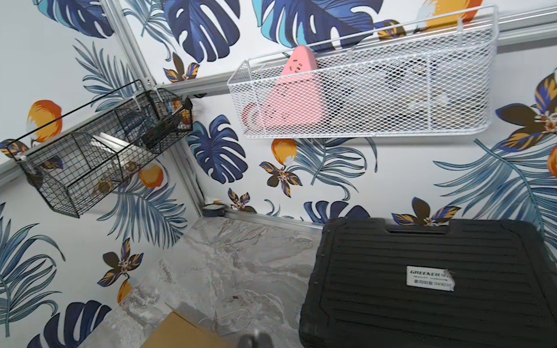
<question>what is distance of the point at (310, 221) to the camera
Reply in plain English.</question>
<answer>The distance between the lens and the point at (310, 221) is 33.2in.</answer>
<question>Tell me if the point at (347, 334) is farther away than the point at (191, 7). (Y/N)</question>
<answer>N.</answer>
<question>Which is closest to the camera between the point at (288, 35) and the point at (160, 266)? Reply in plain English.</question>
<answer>Comparing the point at (288, 35) with the point at (160, 266), the nearer to the camera is the point at (288, 35).</answer>
